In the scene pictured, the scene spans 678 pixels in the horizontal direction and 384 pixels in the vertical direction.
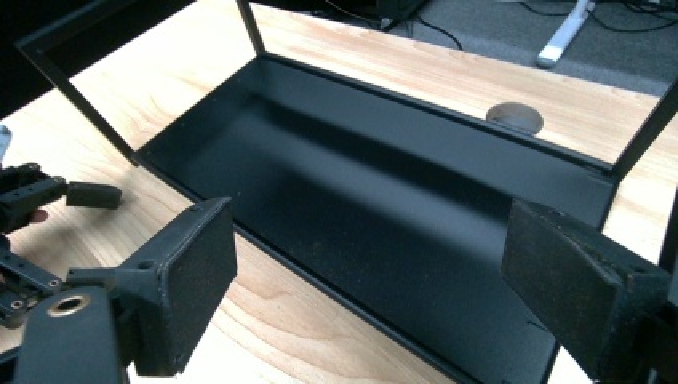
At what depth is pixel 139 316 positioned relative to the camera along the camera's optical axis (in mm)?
65

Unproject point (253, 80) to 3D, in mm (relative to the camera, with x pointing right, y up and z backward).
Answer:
(-92, 122, -377)

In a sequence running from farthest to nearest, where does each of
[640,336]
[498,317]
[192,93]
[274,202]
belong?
[192,93]
[274,202]
[498,317]
[640,336]

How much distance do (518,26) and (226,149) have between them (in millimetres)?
1609

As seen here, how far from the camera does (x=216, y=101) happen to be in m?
0.365

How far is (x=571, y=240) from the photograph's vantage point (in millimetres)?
74

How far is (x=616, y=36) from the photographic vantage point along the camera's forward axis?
4.331 ft

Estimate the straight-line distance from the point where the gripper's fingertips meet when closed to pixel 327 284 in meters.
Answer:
0.131

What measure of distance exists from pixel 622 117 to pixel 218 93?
0.382 metres

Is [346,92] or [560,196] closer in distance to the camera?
[560,196]

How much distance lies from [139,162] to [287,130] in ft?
0.471

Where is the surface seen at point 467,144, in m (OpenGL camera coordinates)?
(0.106, 0.039, -0.281)

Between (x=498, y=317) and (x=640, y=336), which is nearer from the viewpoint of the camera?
(x=640, y=336)

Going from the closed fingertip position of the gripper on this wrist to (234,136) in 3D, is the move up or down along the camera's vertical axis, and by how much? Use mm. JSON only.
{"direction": "up", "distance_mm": 62}

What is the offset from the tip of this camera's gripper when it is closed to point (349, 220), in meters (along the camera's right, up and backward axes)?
(0.000, -0.012, -0.146)

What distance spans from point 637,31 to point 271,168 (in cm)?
169.3

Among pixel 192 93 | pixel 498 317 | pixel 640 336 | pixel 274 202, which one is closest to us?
pixel 640 336

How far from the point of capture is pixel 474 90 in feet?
1.108

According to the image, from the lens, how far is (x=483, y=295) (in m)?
0.213

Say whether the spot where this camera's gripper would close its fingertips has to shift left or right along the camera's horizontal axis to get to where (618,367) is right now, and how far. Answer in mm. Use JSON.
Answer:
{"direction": "right", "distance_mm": 45}

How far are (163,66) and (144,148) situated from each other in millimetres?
167

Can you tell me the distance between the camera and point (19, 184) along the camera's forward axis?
264 mm

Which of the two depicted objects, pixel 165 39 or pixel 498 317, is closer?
pixel 498 317

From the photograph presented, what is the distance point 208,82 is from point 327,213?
256mm

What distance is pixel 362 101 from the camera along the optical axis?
330 millimetres

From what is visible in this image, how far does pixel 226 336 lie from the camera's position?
22.7cm

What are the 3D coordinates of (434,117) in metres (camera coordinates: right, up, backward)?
(0.085, 0.066, -0.304)
